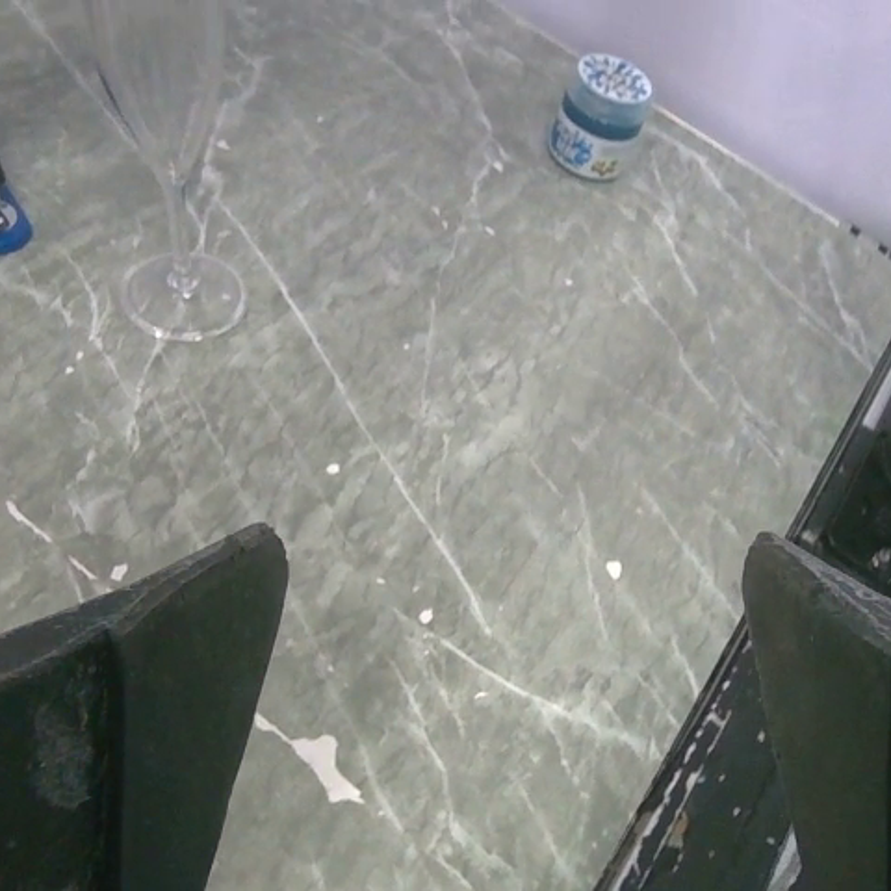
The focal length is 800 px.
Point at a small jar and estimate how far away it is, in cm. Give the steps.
Location: (602, 112)
Endpoints: (579, 174), (624, 60)
Span in the image = sqrt((624 - 579)**2 + (174 - 60)**2) = 123 px
Physical span ~ 8.8 cm
Depth = focal length * physical span / span in the image = 800 * 8.8 / 123 = 57.2 cm
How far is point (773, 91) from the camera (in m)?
0.708
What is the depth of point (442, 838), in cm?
33.8
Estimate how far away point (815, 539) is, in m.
0.481
